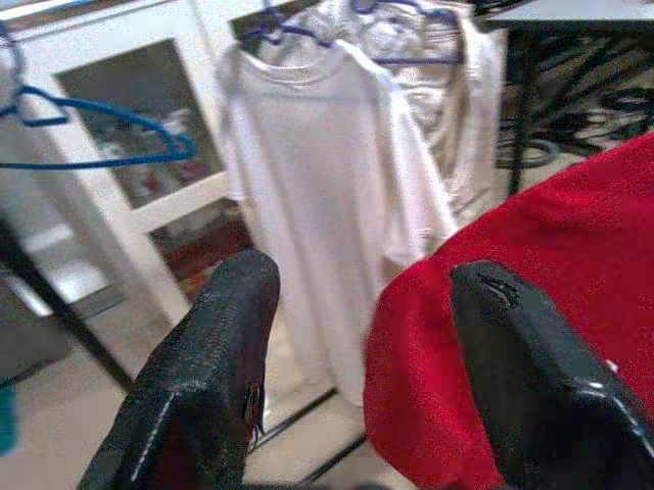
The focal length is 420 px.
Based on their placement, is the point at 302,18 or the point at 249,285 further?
the point at 302,18

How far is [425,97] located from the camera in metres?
0.609

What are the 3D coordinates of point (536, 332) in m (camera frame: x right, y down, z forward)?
(0.034, 0.014, 0.068)

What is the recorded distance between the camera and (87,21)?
2.395 feet

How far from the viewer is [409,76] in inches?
23.41

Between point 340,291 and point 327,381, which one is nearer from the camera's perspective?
point 340,291

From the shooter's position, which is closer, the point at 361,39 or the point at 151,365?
the point at 151,365

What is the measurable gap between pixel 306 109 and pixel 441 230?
8.83 inches

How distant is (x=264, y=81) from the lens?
21.14 inches

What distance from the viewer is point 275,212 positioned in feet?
2.313

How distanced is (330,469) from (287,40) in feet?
2.640

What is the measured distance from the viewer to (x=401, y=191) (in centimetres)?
46.7

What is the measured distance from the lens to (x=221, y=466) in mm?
67

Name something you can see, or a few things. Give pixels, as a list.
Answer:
- red cloth (530, 236)

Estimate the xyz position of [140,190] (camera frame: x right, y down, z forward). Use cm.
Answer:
(-43.7, -13.5, 94.3)

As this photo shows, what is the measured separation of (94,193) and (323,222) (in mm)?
546

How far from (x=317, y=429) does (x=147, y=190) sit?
67.2 cm

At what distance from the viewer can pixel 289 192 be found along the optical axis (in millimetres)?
648
